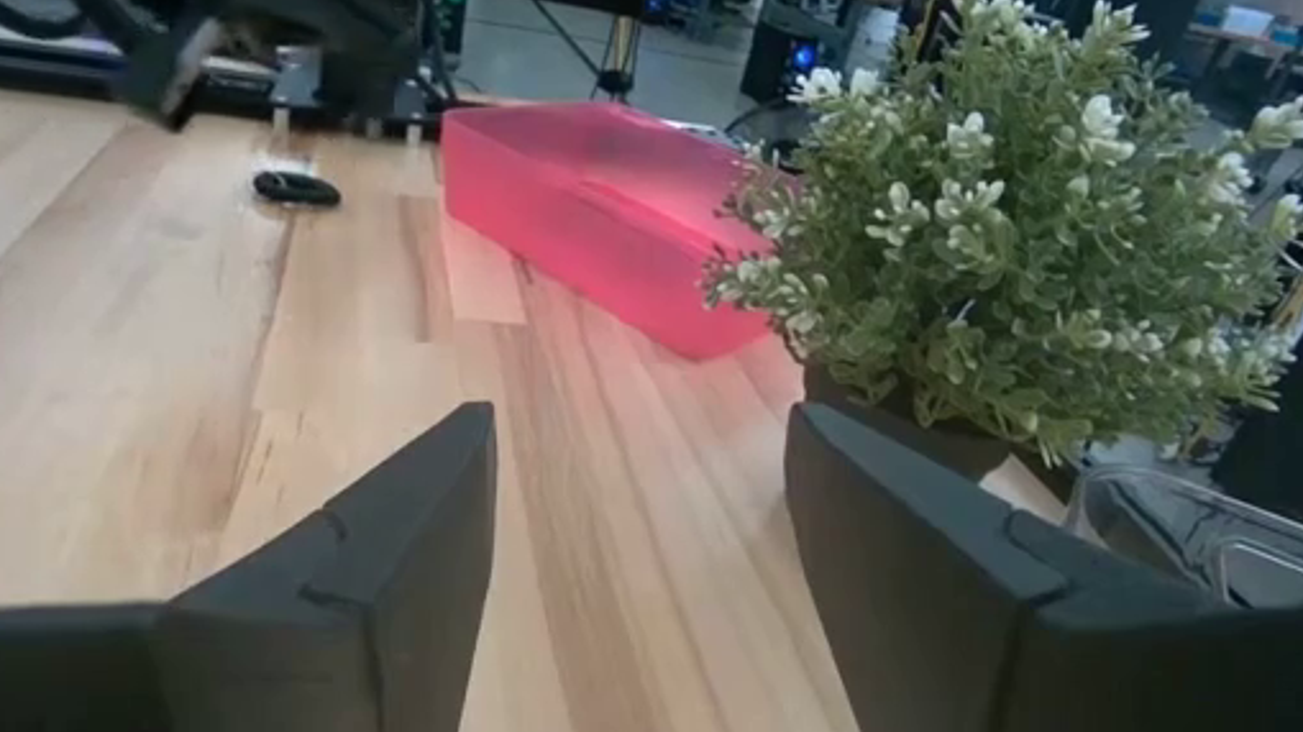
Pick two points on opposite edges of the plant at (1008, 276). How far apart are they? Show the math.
Actual size ≈ 12.7 cm
Opposite edges: (970, 420), (1072, 36)
Size in the image = sqrt((1072 - 970)^2 + (420 - 36)^2) = 397 px
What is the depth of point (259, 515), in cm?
30.3
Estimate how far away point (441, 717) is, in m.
0.076
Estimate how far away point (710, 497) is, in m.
0.363
